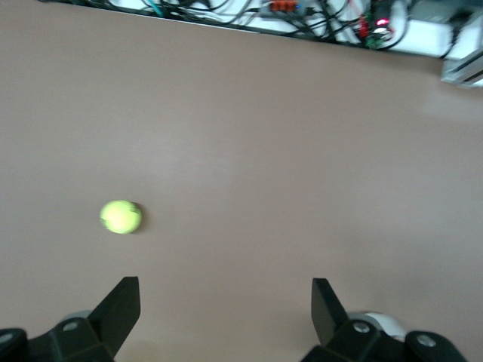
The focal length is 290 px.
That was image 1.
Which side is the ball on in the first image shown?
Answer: left
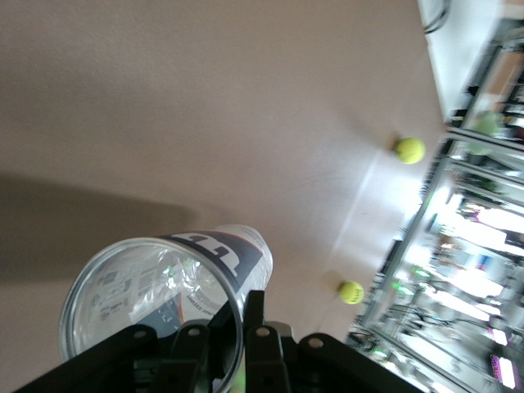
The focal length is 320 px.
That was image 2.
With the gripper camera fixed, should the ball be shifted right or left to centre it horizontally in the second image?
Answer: left
